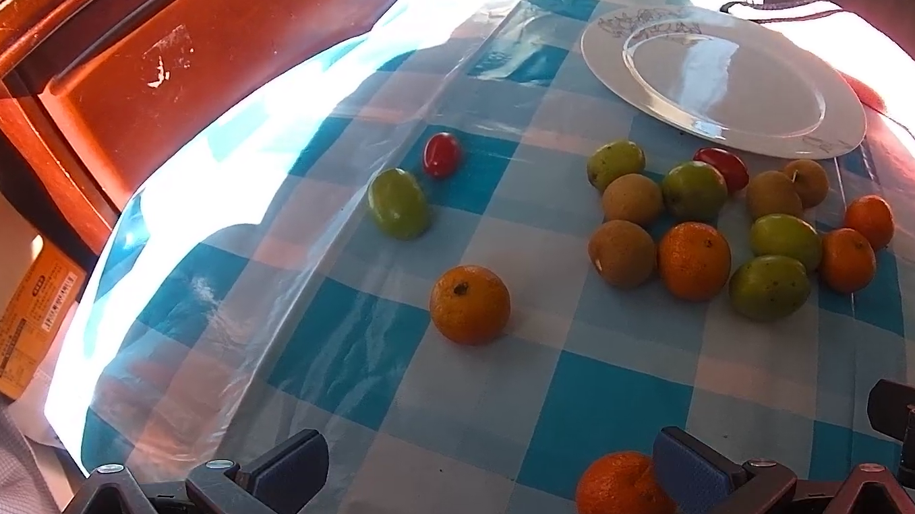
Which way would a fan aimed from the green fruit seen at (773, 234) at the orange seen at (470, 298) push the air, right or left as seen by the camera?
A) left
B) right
A
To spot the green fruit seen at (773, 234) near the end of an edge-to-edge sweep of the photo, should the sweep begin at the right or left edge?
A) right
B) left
B
